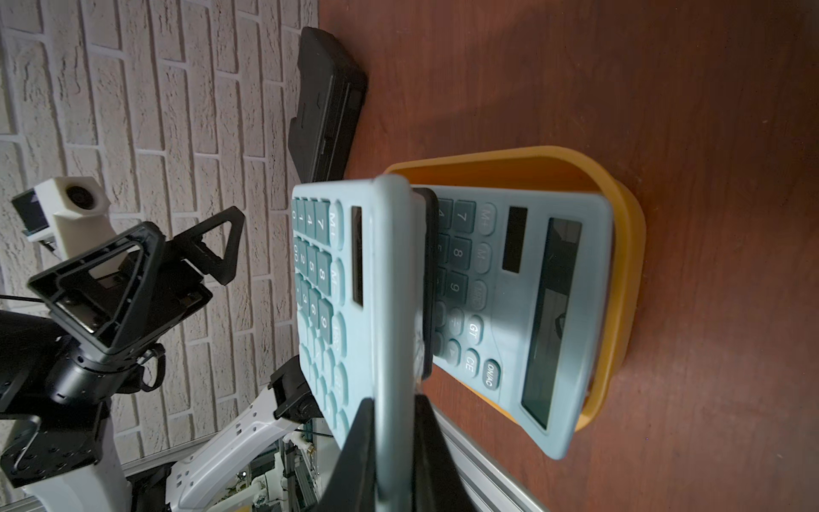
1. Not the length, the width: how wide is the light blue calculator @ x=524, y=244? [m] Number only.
0.092
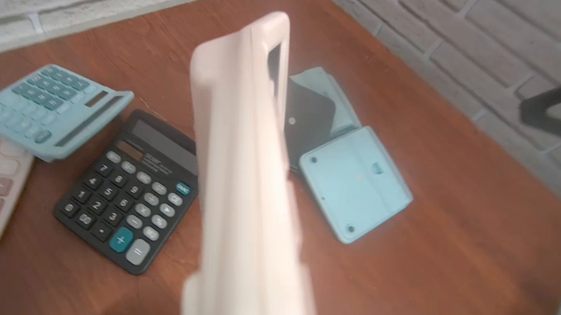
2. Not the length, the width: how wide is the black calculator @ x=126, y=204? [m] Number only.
0.116
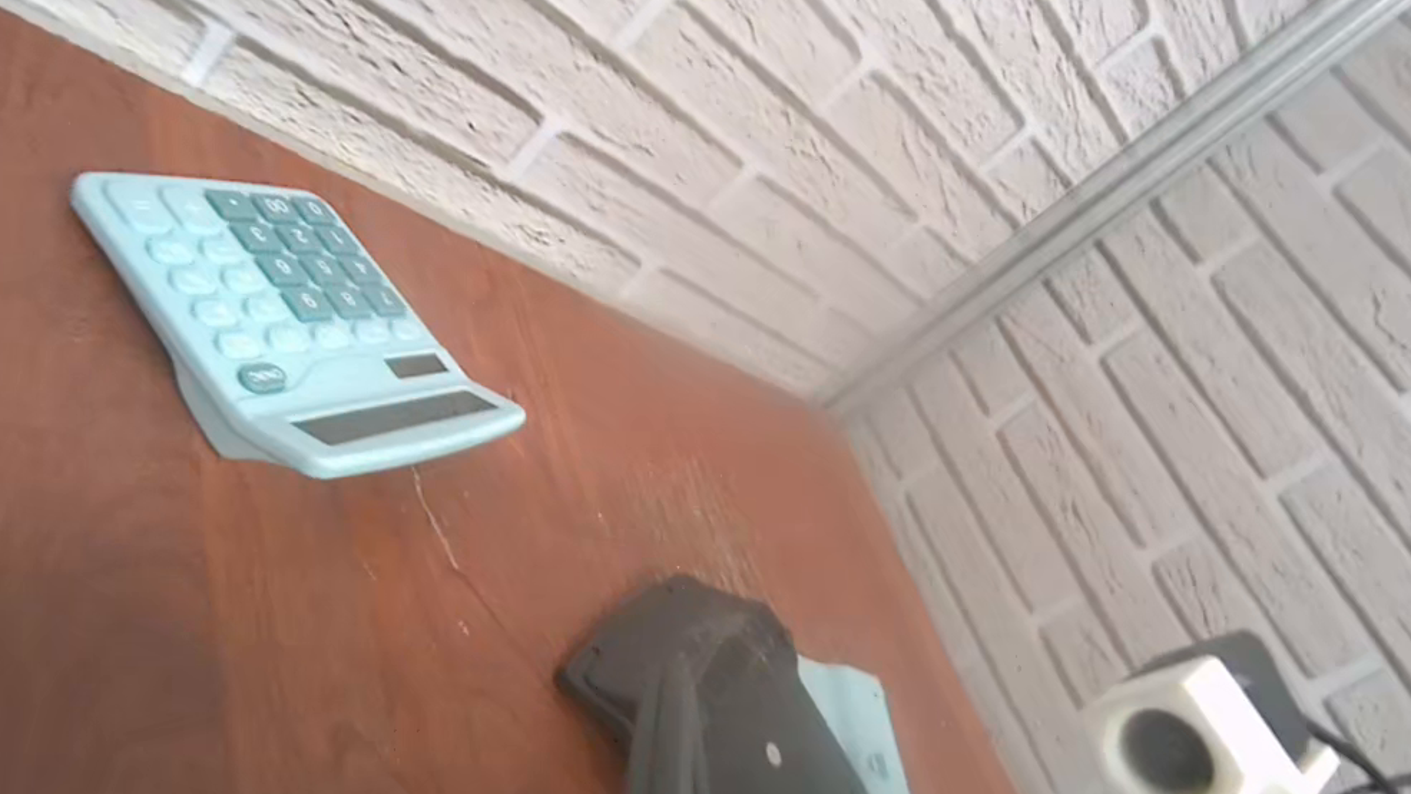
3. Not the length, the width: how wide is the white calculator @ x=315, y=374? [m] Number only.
0.147
